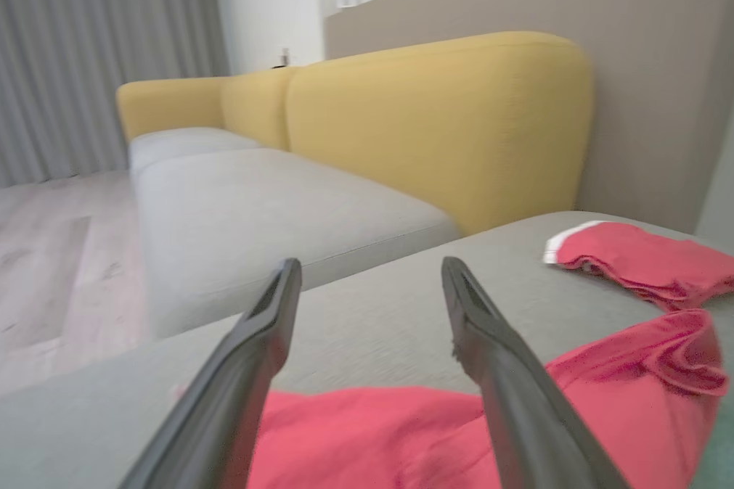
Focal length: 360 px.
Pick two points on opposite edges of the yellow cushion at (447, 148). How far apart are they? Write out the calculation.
Physical span ~ 43.5 cm
Opposite edges: (430, 43), (460, 229)
Apparent span = sqrt((460 - 430)**2 + (229 - 43)**2) = 188 px
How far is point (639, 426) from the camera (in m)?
0.192
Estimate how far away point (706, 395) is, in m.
0.208
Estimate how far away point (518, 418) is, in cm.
6.3
